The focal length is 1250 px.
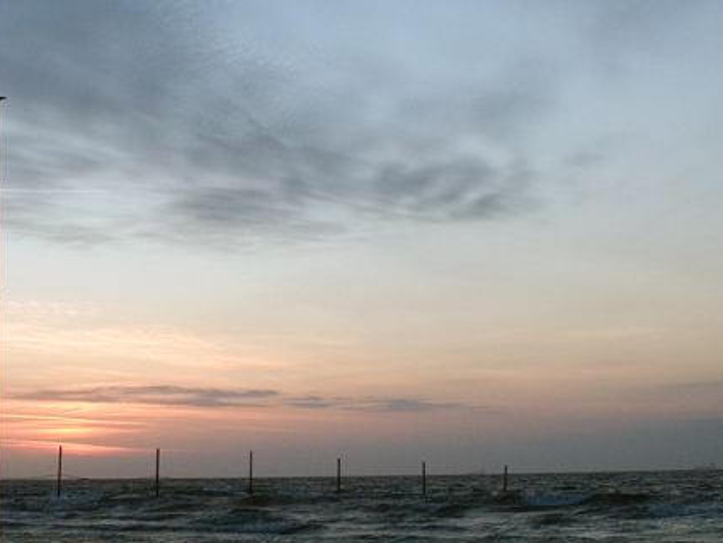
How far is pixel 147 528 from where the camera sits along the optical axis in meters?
49.5

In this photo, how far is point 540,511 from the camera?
57.6m

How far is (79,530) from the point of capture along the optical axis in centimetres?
4629

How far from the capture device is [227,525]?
5373 cm

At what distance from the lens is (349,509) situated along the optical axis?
65044mm

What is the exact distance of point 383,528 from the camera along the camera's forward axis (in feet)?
155

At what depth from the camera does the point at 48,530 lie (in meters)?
45.8

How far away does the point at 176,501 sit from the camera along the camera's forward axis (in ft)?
255
